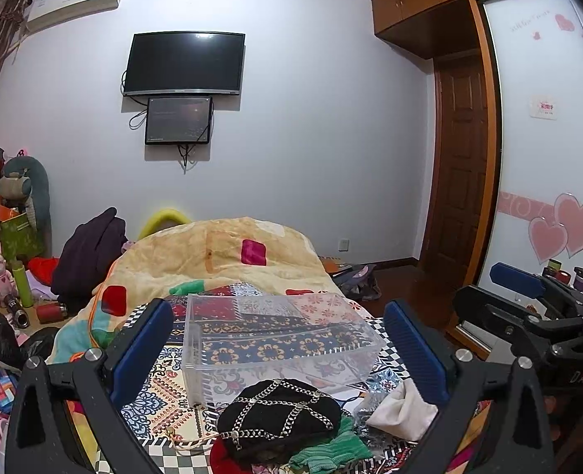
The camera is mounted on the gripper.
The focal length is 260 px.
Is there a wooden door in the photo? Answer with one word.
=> Yes
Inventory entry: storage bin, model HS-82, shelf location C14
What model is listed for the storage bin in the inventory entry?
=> HS-82
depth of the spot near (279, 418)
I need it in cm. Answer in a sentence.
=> I'd say 18.2 centimetres.
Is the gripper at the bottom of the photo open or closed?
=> Open
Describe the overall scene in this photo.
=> A gripper with blue pads reaches over a bed covered in patterned fabric, where an empty clear bin sits behind several crumpled pieces of clothing or cloth. Two dark screens hang on the pale wall behind, and a wooden door stands at the right. Various bags and other household items are piled along the left side.
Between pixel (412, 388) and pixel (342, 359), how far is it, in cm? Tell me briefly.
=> Close to 9.7 centimetres.
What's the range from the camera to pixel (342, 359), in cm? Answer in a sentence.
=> Its depth is about 28.8 centimetres.
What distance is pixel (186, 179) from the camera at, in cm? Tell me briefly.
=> About 145.9 centimetres from the camera.
